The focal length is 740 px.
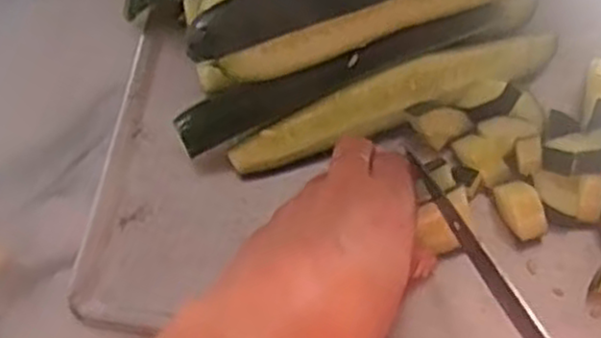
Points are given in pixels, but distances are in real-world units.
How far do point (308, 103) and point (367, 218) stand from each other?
106 mm

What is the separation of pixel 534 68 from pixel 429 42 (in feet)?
0.199

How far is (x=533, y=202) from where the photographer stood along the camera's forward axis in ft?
1.134

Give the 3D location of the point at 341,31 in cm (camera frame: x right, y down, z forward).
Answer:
(2.1, -6.8, 37.3)

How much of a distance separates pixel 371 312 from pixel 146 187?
156 mm

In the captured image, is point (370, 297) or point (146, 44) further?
point (146, 44)

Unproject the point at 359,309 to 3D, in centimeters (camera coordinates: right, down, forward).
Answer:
(2.3, 5.4, 27.9)

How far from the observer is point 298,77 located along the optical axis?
0.381 m

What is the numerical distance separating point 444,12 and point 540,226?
0.120 meters

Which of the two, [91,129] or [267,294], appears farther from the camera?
[91,129]

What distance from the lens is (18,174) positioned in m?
0.401

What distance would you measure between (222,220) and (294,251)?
114mm

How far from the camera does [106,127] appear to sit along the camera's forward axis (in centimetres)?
40.8

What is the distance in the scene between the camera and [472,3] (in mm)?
379

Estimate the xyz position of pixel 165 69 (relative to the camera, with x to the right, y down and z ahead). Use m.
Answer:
(-0.071, -0.053, 0.415)

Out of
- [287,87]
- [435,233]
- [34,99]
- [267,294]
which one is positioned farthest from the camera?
[34,99]

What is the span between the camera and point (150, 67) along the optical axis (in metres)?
0.418

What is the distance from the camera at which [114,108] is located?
0.411m

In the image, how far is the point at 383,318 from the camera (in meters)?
0.288

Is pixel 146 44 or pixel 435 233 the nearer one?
pixel 435 233

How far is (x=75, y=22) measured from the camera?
43.6cm

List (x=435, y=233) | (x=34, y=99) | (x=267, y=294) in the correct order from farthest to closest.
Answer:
(x=34, y=99) > (x=435, y=233) > (x=267, y=294)

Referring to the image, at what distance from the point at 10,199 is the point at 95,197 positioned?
4.4 centimetres
